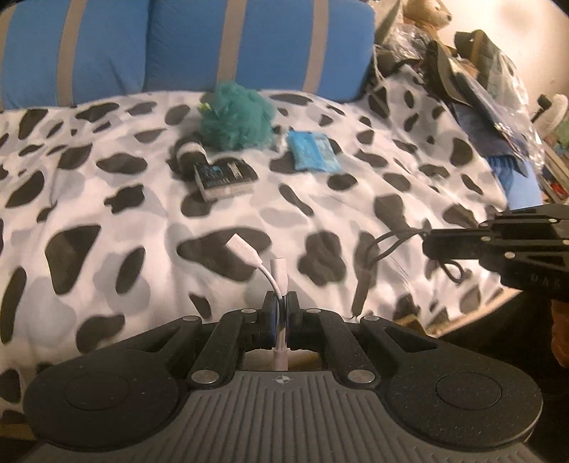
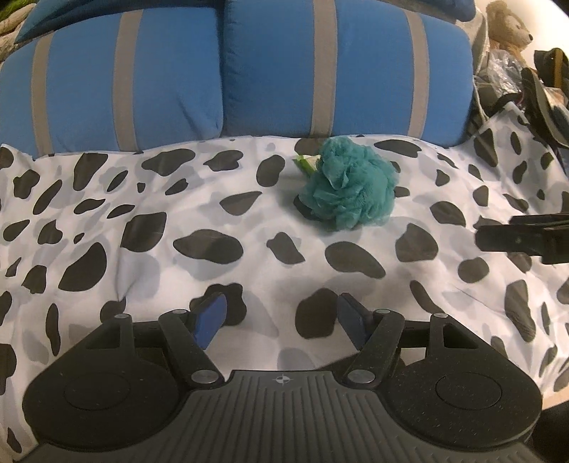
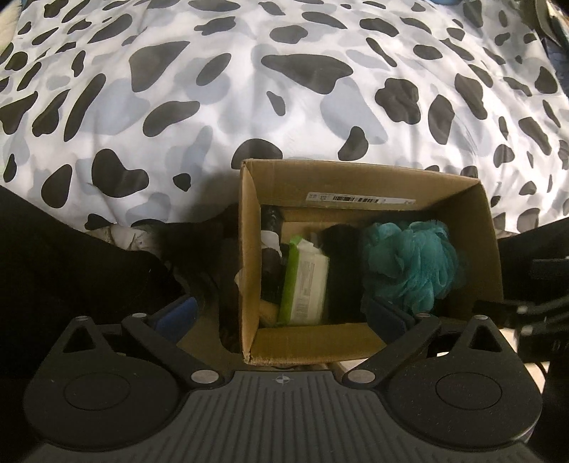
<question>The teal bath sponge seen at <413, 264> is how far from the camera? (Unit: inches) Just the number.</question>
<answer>9.3</answer>
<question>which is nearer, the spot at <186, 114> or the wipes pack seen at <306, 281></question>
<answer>spot at <186, 114></answer>
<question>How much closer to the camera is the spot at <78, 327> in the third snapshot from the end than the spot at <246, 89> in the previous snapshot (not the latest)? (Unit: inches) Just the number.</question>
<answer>9.8</answer>
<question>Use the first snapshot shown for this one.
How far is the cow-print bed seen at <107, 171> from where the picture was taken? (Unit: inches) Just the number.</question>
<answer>12.8</answer>
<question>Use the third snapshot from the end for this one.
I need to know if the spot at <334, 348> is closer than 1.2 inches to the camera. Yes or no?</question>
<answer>no</answer>
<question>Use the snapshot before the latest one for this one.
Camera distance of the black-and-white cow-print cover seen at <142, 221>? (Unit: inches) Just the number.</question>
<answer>12.7</answer>
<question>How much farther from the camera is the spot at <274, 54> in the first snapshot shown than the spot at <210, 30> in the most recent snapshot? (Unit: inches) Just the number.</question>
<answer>10.0</answer>
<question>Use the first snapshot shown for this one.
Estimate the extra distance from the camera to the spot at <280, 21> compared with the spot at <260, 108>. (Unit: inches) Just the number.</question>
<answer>3.0</answer>
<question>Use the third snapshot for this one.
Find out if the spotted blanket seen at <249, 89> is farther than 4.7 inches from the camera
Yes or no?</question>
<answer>yes</answer>
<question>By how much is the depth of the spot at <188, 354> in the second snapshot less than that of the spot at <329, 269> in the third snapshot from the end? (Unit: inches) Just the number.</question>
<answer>9.6</answer>
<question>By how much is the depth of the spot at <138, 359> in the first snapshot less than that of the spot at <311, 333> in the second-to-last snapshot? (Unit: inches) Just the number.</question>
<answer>7.3</answer>
